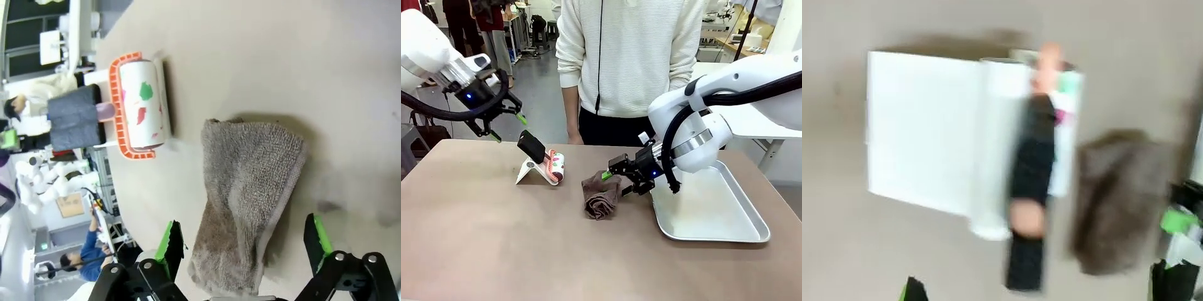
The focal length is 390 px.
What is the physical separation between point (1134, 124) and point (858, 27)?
1.037 ft

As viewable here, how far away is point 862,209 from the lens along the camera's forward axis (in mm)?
285

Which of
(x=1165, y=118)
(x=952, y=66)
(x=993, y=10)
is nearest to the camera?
(x=952, y=66)

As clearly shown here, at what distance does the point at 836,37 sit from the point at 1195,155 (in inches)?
19.37

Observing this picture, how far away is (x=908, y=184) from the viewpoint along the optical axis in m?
0.270

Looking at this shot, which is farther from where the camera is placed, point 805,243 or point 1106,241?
point 1106,241

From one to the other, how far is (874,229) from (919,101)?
4.46 inches

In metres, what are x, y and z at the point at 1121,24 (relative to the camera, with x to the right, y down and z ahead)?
(0.117, -0.129, 0.373)

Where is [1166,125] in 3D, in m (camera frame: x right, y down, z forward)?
(0.209, -0.035, 0.476)

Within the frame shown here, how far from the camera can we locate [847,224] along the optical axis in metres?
0.282

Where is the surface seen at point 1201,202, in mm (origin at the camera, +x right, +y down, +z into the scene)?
(217, 54, 392)

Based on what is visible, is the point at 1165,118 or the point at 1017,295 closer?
the point at 1017,295

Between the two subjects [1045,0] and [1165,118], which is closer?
[1045,0]

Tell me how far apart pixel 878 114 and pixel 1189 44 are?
387mm

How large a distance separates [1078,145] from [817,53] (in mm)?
261

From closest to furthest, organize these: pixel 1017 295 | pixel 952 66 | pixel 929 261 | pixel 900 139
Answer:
pixel 952 66, pixel 900 139, pixel 929 261, pixel 1017 295

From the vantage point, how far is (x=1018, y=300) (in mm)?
420

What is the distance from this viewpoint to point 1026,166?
0.180m

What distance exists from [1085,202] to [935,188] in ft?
0.713

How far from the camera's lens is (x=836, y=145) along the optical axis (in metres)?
0.261

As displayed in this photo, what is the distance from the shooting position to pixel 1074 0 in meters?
0.333

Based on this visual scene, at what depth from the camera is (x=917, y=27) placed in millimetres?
267

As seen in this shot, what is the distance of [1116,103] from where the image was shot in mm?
409
